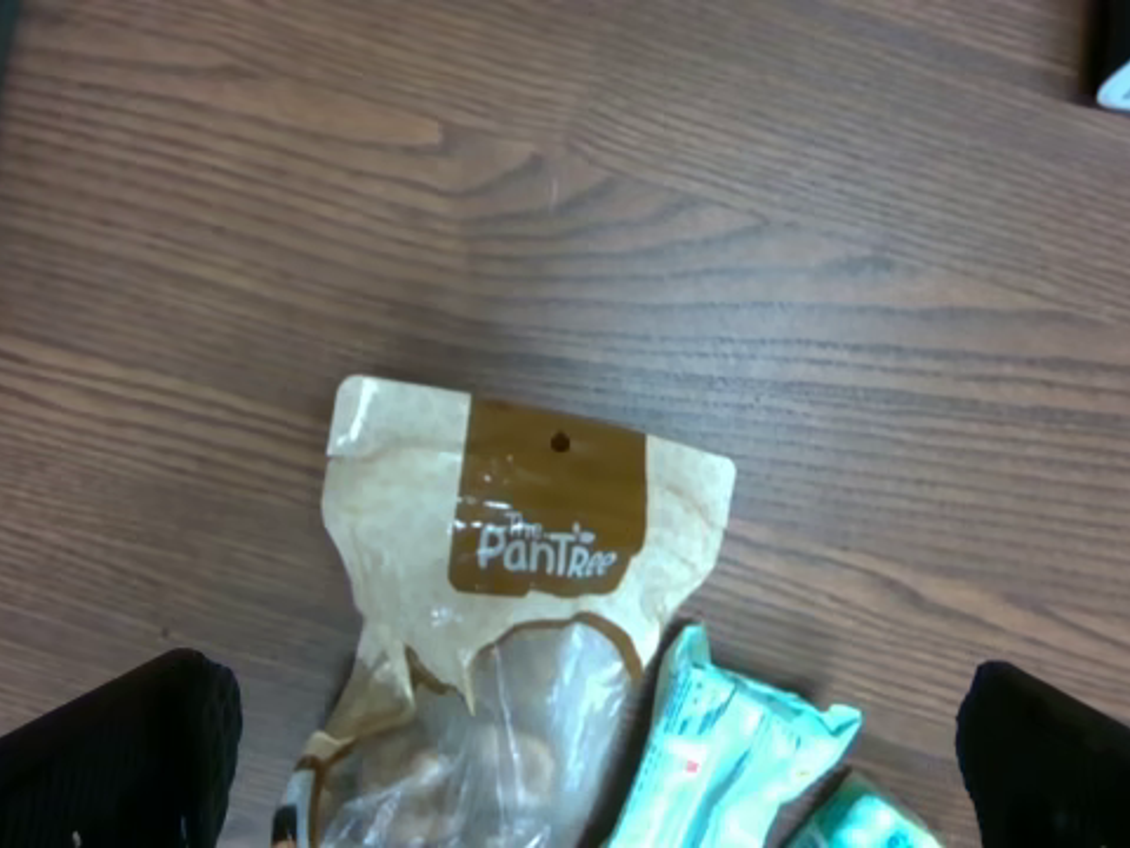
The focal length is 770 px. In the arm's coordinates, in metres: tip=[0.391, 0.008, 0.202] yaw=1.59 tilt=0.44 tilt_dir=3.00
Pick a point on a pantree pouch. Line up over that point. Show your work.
Pantree pouch: pixel (523, 519)
Going straight down, the gripper lands at: (551, 518)
Offset right in the image ≈ -0.009 m
Offset up in the image ≈ 0.000 m
Image right, in the arm's axes = (cos(yaw), sin(yaw)) = (cos(1.59), sin(1.59)) = (-0.019, 1.000)
Image up, in the arm's axes = (-sin(yaw), cos(yaw)) = (-1.000, -0.019)
Move = offset right * image right + offset up * image up = -0.009 * (-0.019, 1.000) + 0.000 * (-1.000, -0.019) = (0.000, -0.009) m
New position = tip + move = (0.391, 0.008) + (0.000, -0.009) = (0.391, -0.001) m
Distance to move = sqrt(0.000^2 + (-0.009)^2) = 0.009 m
Lined up to begin with (within 0.02 m)? 0.009 < 0.02, so yes
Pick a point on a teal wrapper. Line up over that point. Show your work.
Teal wrapper: pixel (742, 743)
Going straight down, the gripper lands at: (551, 518)
Offset right in the image ≈ 0.070 m
Offset up in the image ≈ -0.084 m
Image right, in the arm's axes = (cos(yaw), sin(yaw)) = (cos(1.59), sin(1.59)) = (-0.019, 1.000)
Image up, in the arm's axes = (-sin(yaw), cos(yaw)) = (-1.000, -0.019)
Move = offset right * image right + offset up * image up = 0.070 * (-0.019, 1.000) + (-0.084) * (-1.000, -0.019) = (0.083, 0.072) m
New position = tip + move = (0.391, 0.008) + (0.083, 0.072) = (0.474, 0.080) m
Distance to move = sqrt(0.083^2 + 0.072^2) = 0.110 m
Lined up to begin with (within 0.02 m)? 0.110 >= 0.02, so no
